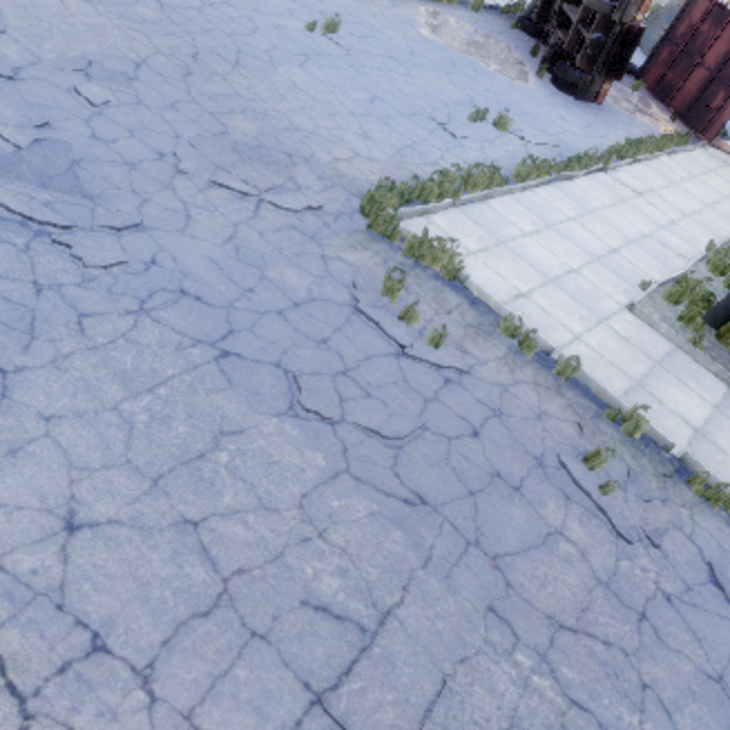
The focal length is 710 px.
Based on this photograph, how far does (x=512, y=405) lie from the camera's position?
8.58 m

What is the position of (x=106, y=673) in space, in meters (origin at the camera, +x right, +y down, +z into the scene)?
(-1.61, 1.92, 4.10)

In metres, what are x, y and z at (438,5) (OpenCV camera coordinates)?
(2.10, -11.12, 24.47)

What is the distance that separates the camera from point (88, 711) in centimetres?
388

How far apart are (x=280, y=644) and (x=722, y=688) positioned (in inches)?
168

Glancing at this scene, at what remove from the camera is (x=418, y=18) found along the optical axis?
2181 centimetres

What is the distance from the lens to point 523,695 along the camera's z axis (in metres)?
5.47

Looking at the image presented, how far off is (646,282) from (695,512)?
560 cm

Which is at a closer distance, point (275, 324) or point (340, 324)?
point (275, 324)

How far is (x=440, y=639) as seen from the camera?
5465 millimetres

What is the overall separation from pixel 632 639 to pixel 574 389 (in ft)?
12.1

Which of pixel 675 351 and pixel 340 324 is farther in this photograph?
pixel 675 351

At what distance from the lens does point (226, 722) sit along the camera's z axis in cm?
422

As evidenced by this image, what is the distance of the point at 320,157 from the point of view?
11.6 meters

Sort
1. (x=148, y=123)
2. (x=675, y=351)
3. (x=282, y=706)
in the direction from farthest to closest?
(x=675, y=351), (x=148, y=123), (x=282, y=706)

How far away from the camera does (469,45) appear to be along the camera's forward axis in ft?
72.2

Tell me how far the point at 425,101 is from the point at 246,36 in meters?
4.01

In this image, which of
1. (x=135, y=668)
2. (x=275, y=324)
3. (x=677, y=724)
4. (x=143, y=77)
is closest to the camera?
(x=135, y=668)

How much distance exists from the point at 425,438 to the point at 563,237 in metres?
7.39

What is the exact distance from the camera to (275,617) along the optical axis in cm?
497

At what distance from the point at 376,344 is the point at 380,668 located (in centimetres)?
405

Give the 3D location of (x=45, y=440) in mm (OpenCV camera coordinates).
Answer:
(-2464, 587, 5205)

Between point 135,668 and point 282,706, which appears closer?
point 135,668
